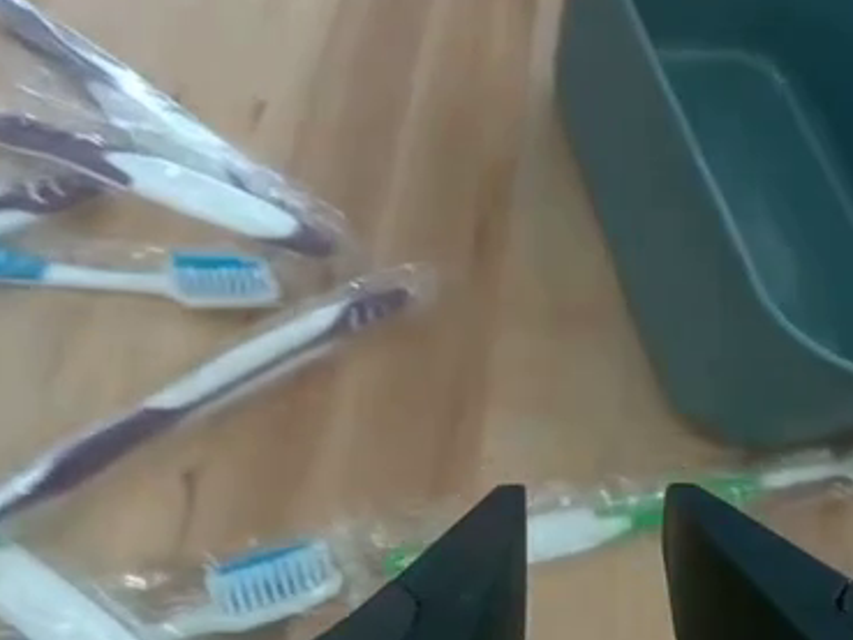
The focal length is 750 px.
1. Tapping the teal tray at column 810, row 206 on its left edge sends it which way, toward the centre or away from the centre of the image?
Away from the centre.
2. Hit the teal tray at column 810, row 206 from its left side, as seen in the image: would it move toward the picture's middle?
No.
